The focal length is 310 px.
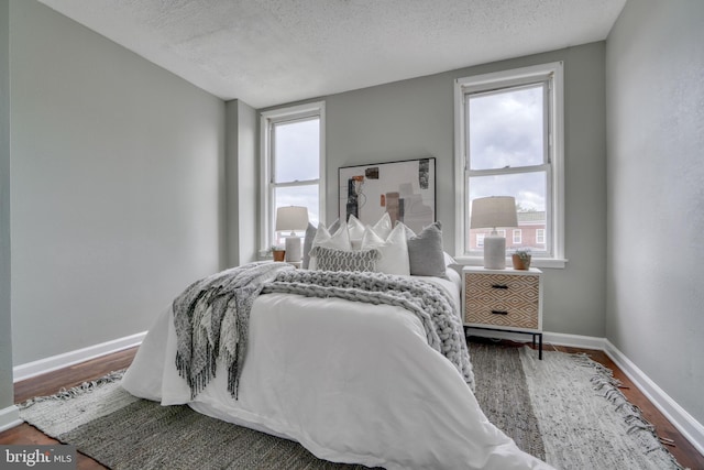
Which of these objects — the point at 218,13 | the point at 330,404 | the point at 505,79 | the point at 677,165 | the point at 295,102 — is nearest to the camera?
the point at 330,404

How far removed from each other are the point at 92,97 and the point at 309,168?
2.12 meters

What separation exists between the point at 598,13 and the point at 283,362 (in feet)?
10.8

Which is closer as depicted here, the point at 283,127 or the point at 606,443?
the point at 606,443

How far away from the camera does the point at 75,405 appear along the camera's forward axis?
1777 millimetres

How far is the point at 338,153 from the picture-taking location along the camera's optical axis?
3666 mm

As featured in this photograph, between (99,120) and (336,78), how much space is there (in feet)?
7.23

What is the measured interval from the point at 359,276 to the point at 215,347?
2.69 ft

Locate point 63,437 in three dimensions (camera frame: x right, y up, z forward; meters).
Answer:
(-1.38, -0.97, 1.49)

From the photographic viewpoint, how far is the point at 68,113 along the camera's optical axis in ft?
7.88

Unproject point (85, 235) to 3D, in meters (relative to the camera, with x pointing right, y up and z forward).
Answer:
(-2.16, 0.00, 2.51)

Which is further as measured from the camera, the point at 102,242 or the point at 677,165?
the point at 102,242

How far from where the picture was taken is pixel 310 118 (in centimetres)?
394

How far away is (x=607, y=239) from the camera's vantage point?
262 centimetres

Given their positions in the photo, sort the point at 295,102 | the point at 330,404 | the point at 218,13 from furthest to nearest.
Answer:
the point at 295,102, the point at 218,13, the point at 330,404

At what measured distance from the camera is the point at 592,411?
1.69 meters

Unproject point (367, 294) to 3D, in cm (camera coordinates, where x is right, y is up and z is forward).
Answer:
(7, -28, 145)

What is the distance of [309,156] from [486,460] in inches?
138

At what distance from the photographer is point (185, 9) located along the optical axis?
2312 millimetres

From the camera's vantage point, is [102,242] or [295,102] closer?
[102,242]

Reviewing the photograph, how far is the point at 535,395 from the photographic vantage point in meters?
1.85

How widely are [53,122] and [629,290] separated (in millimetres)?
4381

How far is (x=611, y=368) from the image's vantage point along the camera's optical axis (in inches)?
88.7
